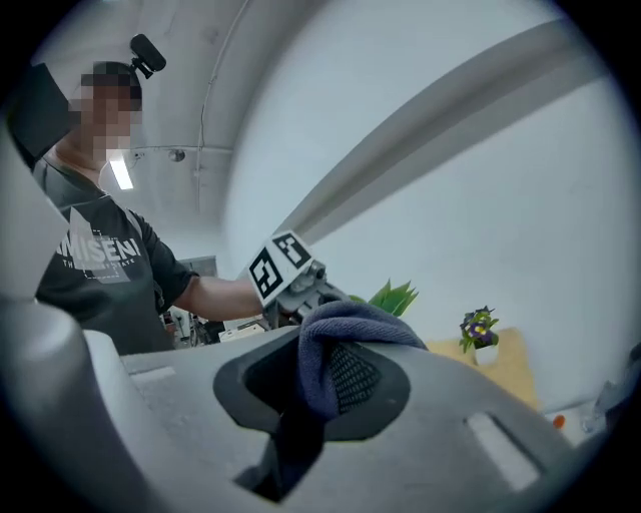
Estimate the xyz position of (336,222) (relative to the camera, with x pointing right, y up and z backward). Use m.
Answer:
(0.082, 0.150, -0.744)

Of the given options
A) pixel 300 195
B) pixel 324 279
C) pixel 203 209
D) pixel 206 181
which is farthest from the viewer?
pixel 203 209

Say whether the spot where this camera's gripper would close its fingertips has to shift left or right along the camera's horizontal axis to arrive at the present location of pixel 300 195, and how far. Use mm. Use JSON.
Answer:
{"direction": "left", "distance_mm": 79}

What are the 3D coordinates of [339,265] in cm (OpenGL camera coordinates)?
(9.9, -6.1, -76.3)

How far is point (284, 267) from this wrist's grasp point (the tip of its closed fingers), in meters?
0.088

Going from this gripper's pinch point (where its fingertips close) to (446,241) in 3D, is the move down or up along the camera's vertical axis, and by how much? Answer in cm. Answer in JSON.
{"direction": "up", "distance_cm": 8.9}

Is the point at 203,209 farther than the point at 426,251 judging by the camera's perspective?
Yes

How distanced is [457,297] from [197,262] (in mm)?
3613

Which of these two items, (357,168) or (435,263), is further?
(357,168)

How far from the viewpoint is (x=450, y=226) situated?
1.281ft

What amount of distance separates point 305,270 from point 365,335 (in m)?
0.147

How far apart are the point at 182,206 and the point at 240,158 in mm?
2125

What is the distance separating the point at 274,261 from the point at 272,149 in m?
0.962

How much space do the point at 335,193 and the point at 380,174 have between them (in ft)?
0.767

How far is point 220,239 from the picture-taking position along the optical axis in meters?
2.684

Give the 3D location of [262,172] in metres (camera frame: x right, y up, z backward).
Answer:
(-0.402, 0.571, -0.968)

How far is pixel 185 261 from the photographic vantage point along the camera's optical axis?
2308 millimetres

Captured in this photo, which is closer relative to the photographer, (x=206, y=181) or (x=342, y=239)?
(x=342, y=239)

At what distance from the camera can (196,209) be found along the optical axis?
2510mm

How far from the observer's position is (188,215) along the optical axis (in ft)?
7.907

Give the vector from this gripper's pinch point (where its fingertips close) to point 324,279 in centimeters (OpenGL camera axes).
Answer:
(1.4, 1.1, -13.6)

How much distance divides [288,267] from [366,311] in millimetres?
117

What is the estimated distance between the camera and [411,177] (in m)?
0.455

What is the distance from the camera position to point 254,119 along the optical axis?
3.442ft

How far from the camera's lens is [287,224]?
891 millimetres

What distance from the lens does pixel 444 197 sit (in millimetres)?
388

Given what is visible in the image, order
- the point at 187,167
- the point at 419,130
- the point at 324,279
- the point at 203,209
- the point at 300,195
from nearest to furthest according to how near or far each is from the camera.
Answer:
the point at 324,279 → the point at 419,130 → the point at 300,195 → the point at 187,167 → the point at 203,209
